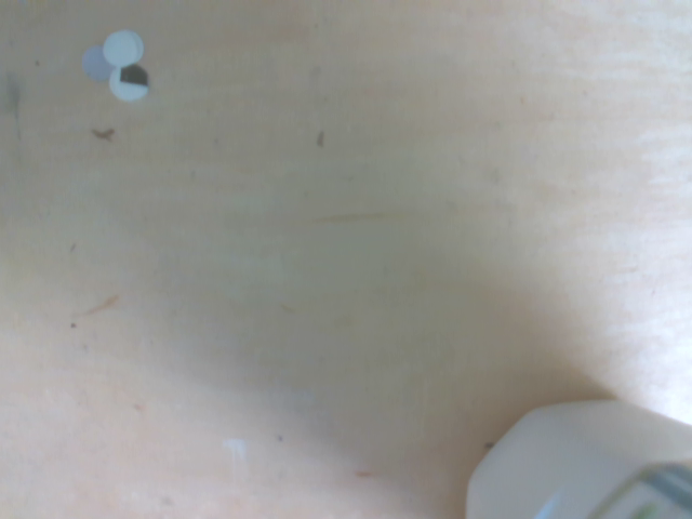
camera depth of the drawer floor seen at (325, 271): 6 in
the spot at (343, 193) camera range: 6 in
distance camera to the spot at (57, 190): 6 in
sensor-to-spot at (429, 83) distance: 6 in
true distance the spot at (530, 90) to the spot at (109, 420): 5 in
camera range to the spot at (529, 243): 6 in
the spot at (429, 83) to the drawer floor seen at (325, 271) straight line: 2 in
